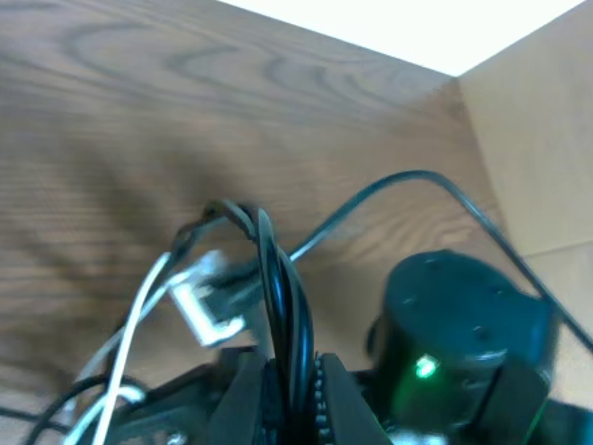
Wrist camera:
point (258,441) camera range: 6.5cm
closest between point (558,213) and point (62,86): point (62,86)
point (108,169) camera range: 38.2cm
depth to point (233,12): 54.6cm
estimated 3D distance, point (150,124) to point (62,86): 8.0cm
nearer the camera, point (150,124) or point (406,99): point (150,124)
